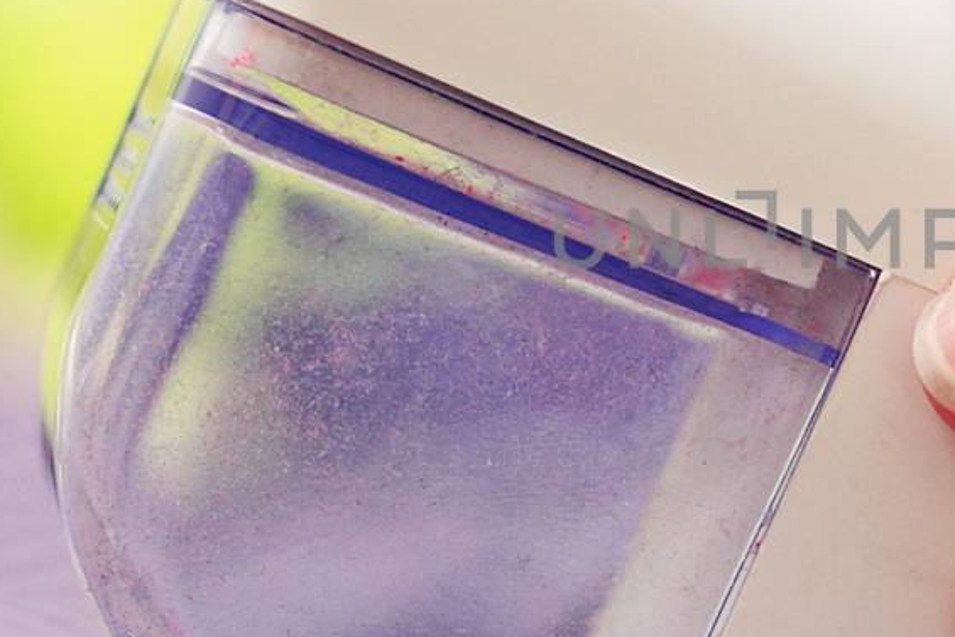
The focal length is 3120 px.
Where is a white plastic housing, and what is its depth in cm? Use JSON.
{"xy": [680, 397], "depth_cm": 19.7}
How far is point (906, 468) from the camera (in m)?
0.196
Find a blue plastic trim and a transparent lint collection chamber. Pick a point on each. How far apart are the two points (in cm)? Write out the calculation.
Blue plastic trim: at (480, 212), depth ≈ 19.3 cm
Transparent lint collection chamber: at (423, 441), depth ≈ 19.4 cm
Offset across the image ≈ 1.5 cm
Depth offset = 19.4 − 19.3 = 0.1 cm
Total distance = √(offset across the image² + depth offset²) = √(1.5² + 0.1²) = 1.5 cm
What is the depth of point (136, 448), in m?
0.195
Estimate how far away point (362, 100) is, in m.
0.190
